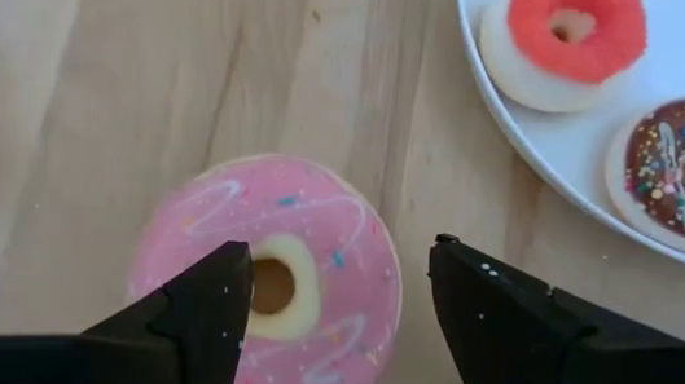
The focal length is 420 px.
1. Determine whether the pink donut seen at (267, 197) must be displaced right or left in the image frame to align with the gripper.
A: right
B: left
A
2. Compared with the white plate seen at (561, 140), which side is the pink donut seen at (267, 197) on in the image, left or right?
A: right
B: left
B
3. Will the fingertips go beyond the pink donut seen at (267, 197) if the gripper is pushed forward 31 mm?
A: No
B: Yes
B
4. Would advancing the gripper 14 mm along its pointing direction carry the fingertips beyond the point level with the white plate seen at (561, 140)?
A: Yes
B: No
B
